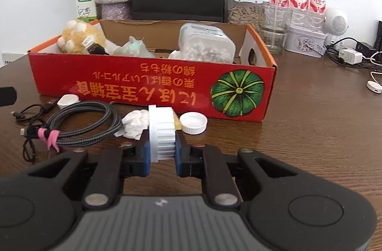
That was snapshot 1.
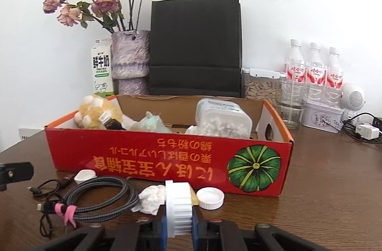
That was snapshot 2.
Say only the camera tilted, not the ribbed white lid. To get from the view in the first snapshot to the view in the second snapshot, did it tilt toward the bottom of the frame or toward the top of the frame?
toward the top of the frame

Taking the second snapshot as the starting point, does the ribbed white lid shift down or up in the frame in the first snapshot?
up

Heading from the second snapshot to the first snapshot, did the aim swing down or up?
down

